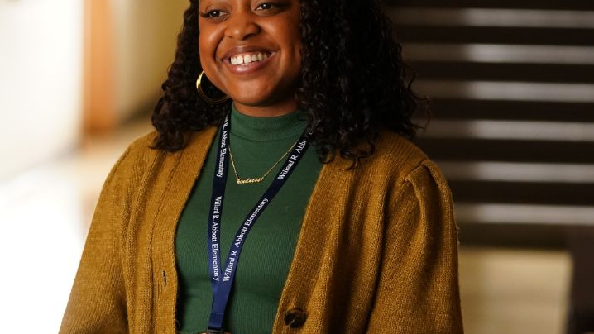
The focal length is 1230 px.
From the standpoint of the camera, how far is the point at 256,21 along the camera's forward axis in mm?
1625

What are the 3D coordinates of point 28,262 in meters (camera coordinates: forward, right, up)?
(6.76, -1.49, -0.53)

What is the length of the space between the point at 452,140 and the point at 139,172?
6047mm

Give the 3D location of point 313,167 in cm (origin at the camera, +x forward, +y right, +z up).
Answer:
(168, 2, 0)

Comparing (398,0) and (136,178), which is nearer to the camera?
(136,178)

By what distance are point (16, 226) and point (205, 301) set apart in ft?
20.4

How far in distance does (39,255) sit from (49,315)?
121 cm

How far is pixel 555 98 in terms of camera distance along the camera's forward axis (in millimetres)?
7807

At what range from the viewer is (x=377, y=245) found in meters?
1.61

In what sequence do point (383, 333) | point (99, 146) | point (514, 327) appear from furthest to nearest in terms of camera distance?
point (99, 146) > point (514, 327) > point (383, 333)

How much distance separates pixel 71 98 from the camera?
1057 cm

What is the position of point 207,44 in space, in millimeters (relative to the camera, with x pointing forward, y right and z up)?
(1663, -122, 166)

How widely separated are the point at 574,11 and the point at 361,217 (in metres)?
6.94

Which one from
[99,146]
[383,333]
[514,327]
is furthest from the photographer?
[99,146]

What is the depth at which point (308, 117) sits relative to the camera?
1.67 metres

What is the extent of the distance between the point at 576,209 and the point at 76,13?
5.14 m

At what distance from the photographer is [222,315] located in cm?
164

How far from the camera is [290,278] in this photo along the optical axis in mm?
1607

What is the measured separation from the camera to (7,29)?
8.75 metres

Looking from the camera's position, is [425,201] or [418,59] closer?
[425,201]

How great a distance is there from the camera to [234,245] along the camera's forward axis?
64.6 inches

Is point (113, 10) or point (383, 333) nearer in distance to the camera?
point (383, 333)

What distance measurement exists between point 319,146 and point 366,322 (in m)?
0.25
